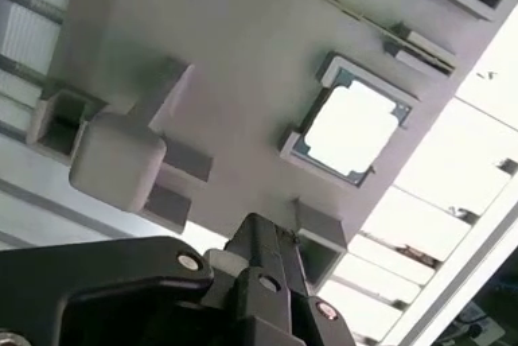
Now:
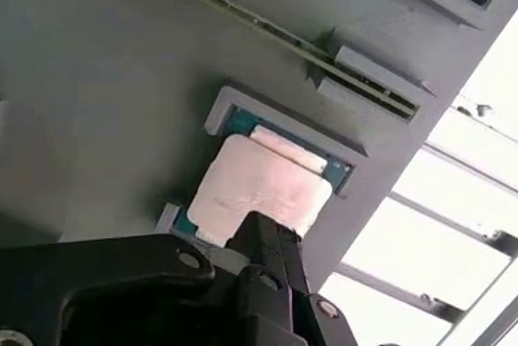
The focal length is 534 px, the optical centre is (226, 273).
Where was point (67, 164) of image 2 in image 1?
[225, 108]
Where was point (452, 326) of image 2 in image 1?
[471, 227]
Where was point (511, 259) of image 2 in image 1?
[510, 177]
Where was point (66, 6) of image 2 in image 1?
[240, 6]
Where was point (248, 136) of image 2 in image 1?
[348, 88]
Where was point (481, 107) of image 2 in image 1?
[491, 73]
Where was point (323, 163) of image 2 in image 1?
[393, 106]
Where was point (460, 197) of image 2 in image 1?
[477, 132]
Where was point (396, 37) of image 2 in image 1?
[440, 27]
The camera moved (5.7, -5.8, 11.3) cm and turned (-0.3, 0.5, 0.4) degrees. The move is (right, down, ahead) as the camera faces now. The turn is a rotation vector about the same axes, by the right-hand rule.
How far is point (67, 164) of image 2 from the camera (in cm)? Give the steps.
Same point in image 1: (225, 108)
Lens distortion: small
With the camera's turn undone = (225, 108) rotated by (0.3, -0.5, -0.4) degrees = (219, 105)
Disparity in x = 219 − 67 = 152 px
Pixels from centre = 219 − 226 = -7 px
Depth = (focal length × move right − pixels from centre × move ahead) / disparity = (534 × 5.7 − (-7) × 11.3) / 152 = (3043.8 − (-79.1)) / 152 = 3122.9 / 152 = 20.5 cm
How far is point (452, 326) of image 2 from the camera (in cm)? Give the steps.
Same point in image 1: (471, 227)
Lens distortion: small
With the camera's turn undone = (471, 227) rotated by (0.3, -0.5, -0.4) degrees = (465, 223)
Disparity in y = 223 − 326 = -103 px
Pixels from centre = 223 − 273 = -50 px
Depth = (focal length × move down − pixels from centre × move ahead) / disparity = (534 × (-5.8) − (-50) × 11.3) / (-103) = (-3097.2 − (-565)) / (-103) = -2532.2 / (-103) = 24.6 cm
